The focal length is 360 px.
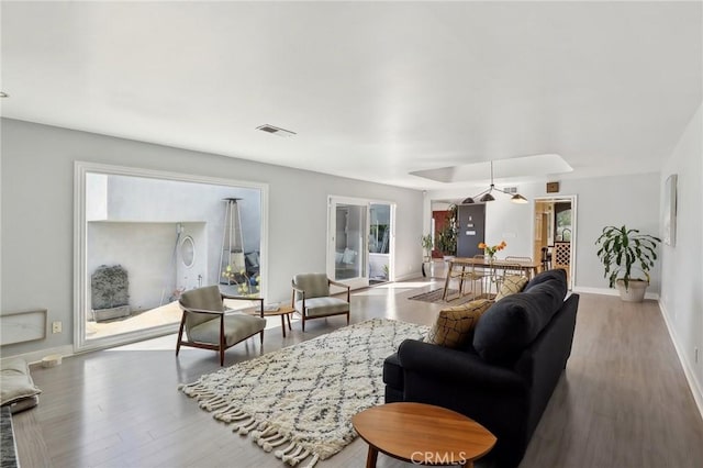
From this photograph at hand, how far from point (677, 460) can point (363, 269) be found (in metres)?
6.24

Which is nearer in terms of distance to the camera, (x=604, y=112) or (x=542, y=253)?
(x=604, y=112)

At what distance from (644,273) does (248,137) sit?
7.26 meters

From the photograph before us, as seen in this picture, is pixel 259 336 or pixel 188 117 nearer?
pixel 188 117

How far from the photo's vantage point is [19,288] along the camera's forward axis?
137 inches

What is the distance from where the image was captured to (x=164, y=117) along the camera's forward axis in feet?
11.0

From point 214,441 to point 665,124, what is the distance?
4.88 m

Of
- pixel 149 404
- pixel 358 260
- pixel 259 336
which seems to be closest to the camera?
pixel 149 404

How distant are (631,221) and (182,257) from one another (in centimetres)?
869

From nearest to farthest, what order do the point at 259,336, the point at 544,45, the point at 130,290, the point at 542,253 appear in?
the point at 544,45 < the point at 259,336 < the point at 130,290 < the point at 542,253

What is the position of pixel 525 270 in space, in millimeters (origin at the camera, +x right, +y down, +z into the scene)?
(3025, 639, 6188)

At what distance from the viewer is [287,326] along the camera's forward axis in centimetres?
498

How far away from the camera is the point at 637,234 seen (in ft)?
22.7

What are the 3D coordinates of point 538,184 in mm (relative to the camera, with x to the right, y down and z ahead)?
(4269, -1139, 8117)

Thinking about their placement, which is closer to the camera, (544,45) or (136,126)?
(544,45)

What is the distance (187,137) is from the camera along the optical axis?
4.13 m

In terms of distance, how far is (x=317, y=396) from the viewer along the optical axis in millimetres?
2904

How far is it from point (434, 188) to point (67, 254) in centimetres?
781

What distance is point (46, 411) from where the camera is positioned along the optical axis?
2.65 meters

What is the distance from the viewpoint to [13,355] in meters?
3.46

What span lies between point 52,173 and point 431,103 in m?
3.84

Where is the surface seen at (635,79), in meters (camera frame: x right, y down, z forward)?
(1.97, -1.07, 2.47)

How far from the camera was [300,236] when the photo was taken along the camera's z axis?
642 cm
